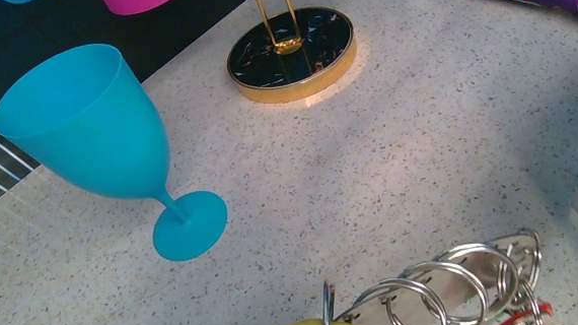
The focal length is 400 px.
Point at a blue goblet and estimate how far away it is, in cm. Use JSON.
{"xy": [121, 151], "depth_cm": 24.7}
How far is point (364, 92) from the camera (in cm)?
41.3
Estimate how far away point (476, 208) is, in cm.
30.7
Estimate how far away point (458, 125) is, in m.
0.36
